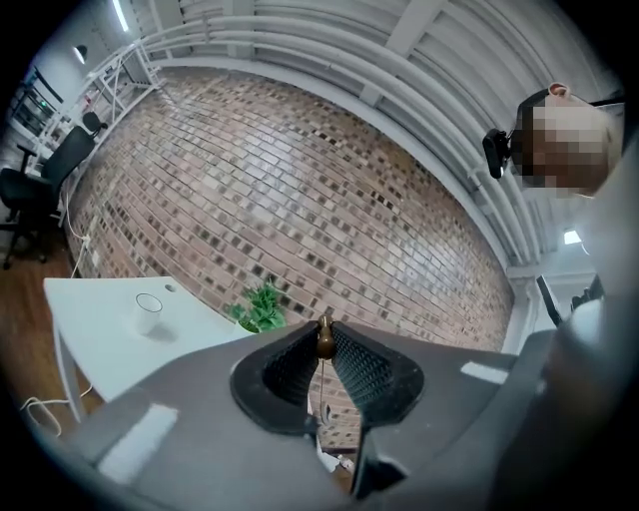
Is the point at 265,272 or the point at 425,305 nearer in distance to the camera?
the point at 265,272

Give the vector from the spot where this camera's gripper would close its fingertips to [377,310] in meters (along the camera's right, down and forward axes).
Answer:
(0.313, 0.279, 0.677)

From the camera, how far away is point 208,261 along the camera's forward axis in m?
0.635

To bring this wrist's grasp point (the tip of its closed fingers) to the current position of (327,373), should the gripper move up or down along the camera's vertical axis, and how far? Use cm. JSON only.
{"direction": "down", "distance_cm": 61.3}

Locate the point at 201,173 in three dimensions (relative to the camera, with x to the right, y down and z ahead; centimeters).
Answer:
(-67.5, -44.5, 66.2)

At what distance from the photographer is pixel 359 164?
871mm

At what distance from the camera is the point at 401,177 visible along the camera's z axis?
938 millimetres

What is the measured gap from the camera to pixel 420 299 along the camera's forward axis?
0.860 m

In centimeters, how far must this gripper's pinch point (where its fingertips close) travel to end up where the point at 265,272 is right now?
64.2

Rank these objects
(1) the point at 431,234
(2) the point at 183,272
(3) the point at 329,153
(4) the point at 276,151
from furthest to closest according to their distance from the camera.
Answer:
(1) the point at 431,234 > (3) the point at 329,153 > (4) the point at 276,151 > (2) the point at 183,272

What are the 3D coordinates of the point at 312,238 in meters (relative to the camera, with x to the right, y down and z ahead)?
(-0.044, -0.070, 0.754)

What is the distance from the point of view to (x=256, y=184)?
723 millimetres

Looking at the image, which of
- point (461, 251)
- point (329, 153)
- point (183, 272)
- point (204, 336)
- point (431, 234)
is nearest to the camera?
point (204, 336)

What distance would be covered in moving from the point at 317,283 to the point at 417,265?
0.667m

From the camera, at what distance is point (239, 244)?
67.7 centimetres

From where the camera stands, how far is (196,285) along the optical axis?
609mm

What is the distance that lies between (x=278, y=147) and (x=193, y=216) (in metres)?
0.612

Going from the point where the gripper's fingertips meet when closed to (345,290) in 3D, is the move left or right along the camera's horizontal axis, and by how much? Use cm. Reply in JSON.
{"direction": "right", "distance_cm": 12.2}

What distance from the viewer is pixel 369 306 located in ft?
2.558

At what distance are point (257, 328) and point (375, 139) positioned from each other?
4.557 ft

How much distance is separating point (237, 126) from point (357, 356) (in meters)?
1.227

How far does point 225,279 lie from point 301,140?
2.980 ft

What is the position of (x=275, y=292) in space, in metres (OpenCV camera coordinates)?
(-0.197, 0.177, 0.621)

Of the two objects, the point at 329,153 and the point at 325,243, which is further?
the point at 329,153

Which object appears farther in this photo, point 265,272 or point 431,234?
point 431,234

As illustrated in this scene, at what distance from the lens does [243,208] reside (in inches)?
27.44

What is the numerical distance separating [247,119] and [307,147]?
47.7 cm
